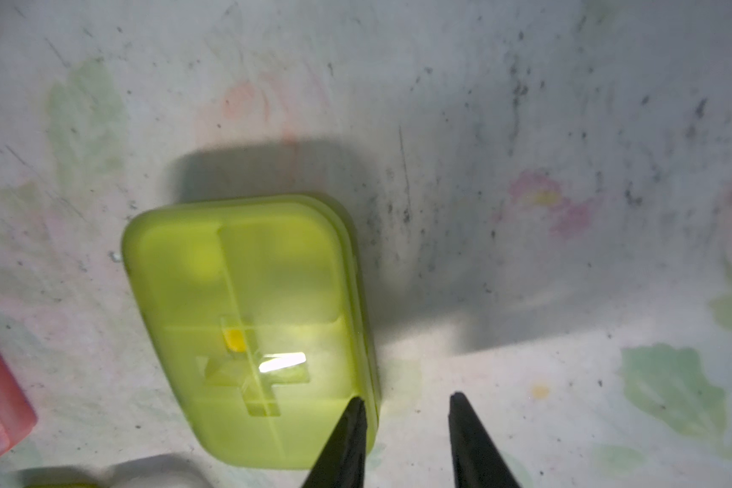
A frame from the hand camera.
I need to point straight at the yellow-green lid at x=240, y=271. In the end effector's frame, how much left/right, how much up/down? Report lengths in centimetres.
It's 5.0 centimetres to the left and 4.1 centimetres up in the gripper's frame.
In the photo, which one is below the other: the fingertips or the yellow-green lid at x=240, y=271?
In the photo, the fingertips are below the yellow-green lid at x=240, y=271.
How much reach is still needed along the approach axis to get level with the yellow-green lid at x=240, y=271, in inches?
It's 0.4 inches.
